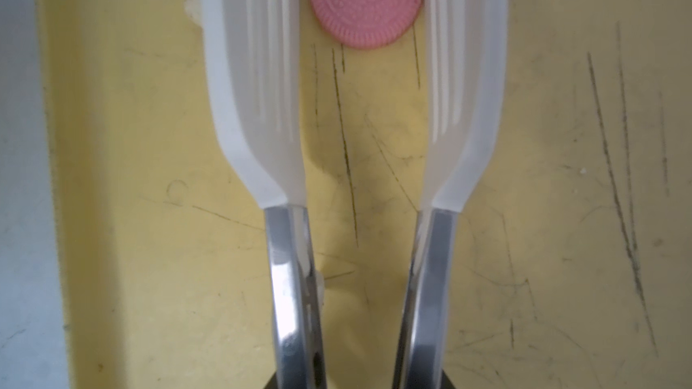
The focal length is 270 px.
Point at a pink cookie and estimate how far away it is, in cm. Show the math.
Position in the image: (366, 9)
Edges: (313, 11), (418, 11)
Span in pixels = 418 - 313 = 105 px
Physical span ~ 3.9 cm
Distance from the camera = focal length * physical span / span in pixels = 270 * 3.9 / 105 = 10.0 cm
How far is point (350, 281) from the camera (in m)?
0.105
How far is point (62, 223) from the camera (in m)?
0.100
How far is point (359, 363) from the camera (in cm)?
10.6
